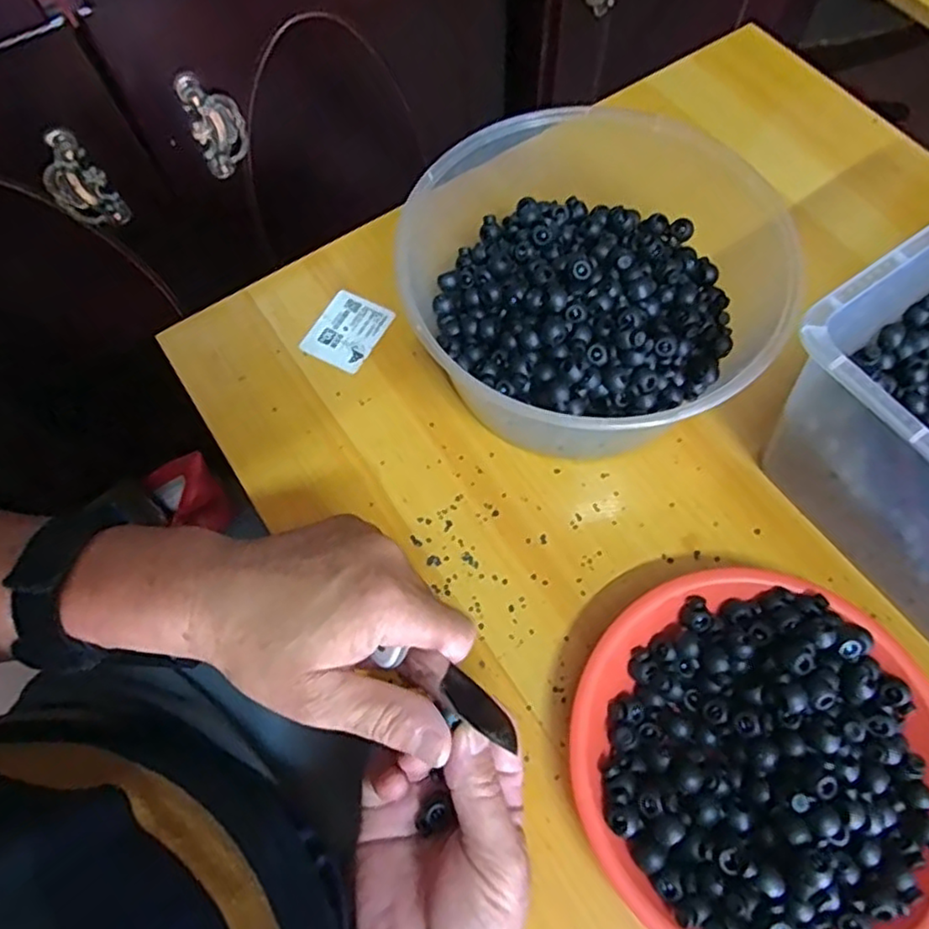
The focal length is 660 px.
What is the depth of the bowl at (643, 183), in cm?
42.9
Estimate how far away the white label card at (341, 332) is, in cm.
48.9
